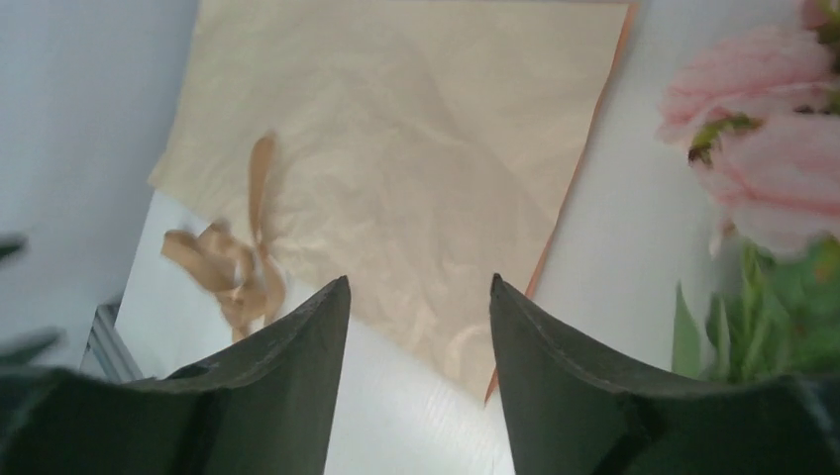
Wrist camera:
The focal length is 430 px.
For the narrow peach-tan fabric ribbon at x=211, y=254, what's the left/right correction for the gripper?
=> 0.25 m left.
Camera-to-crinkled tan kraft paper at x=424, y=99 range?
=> 0.33 m.
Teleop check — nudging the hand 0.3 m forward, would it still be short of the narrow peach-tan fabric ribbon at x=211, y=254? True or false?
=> False.
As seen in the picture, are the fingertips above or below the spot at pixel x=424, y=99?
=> Below.
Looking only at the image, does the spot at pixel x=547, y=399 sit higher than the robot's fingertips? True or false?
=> False.
